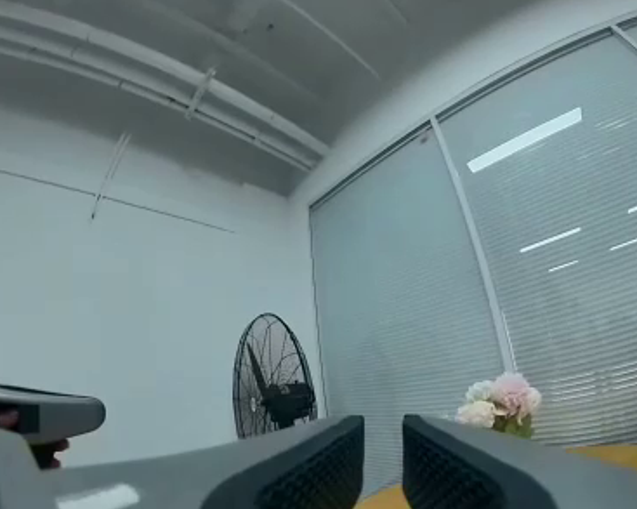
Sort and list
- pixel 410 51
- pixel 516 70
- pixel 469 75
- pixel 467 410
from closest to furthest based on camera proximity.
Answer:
pixel 467 410
pixel 516 70
pixel 469 75
pixel 410 51

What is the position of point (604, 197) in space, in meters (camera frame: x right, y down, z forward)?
(1.018, -0.253, 0.611)

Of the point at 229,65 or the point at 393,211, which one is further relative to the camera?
the point at 229,65

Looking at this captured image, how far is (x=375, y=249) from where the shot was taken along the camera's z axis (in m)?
1.472

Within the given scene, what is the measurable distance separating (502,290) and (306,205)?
1.627m

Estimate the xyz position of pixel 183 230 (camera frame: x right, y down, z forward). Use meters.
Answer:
(-0.902, -0.171, 1.736)

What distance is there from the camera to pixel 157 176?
69.75 inches

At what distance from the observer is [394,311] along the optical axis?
4.134ft

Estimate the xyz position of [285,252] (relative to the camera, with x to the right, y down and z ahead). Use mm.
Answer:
(-266, -15, 2149)

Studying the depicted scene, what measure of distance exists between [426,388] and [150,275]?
5.302 ft

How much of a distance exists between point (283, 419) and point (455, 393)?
30.24 inches

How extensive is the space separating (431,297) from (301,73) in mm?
2400

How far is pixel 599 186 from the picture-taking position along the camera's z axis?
0.631 metres

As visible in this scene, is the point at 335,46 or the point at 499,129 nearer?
the point at 499,129

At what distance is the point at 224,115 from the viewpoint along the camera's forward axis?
176.7 centimetres

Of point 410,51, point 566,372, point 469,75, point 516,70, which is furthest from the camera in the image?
point 410,51

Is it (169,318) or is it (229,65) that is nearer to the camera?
(169,318)

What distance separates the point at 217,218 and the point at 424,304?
154.7 centimetres

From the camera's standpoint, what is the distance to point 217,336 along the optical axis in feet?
5.132

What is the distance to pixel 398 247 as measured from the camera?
134.7 cm

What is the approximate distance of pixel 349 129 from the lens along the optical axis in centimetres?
197.8

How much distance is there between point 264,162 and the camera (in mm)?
2492

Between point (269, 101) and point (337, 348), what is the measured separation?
2.293 meters
